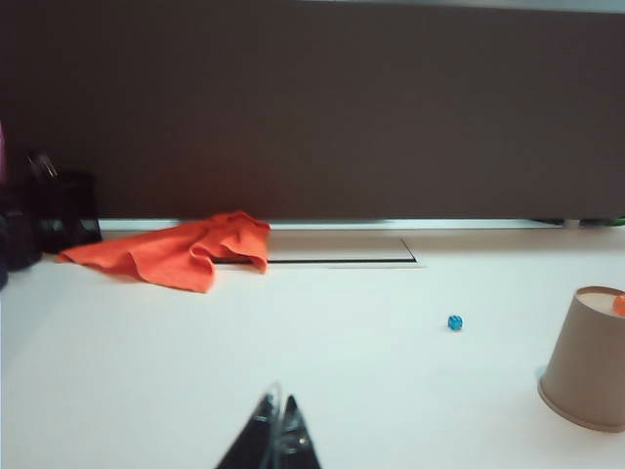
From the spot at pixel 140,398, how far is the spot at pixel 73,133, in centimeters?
45.5
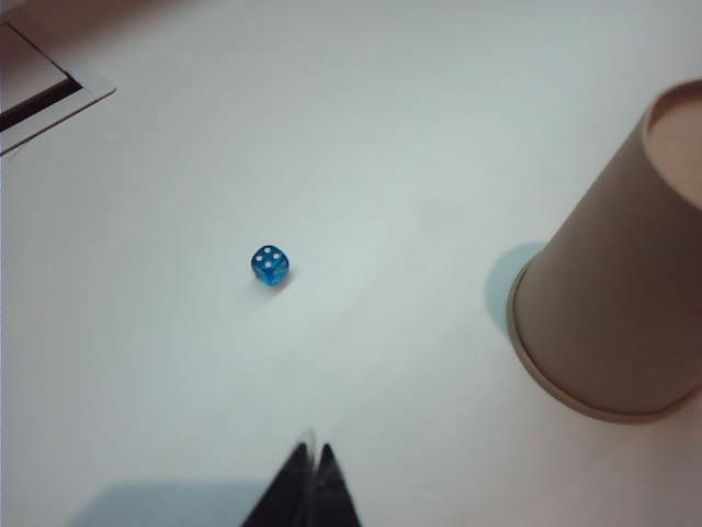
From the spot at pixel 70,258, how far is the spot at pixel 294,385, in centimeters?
11.5
